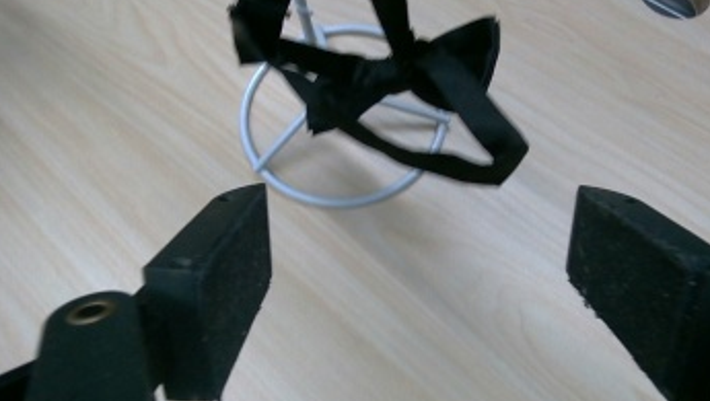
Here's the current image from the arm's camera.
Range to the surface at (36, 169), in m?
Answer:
It's roughly 0.306 m from the lens.
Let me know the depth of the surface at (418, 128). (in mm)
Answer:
Maybe 289 mm.
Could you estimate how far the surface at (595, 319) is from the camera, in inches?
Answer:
The surface at (595, 319) sits about 9.3 in away.
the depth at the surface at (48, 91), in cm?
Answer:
Close to 32.8 cm.
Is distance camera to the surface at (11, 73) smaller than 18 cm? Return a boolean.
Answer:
false
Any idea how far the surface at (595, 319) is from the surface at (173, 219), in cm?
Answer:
Approximately 25.2 cm.
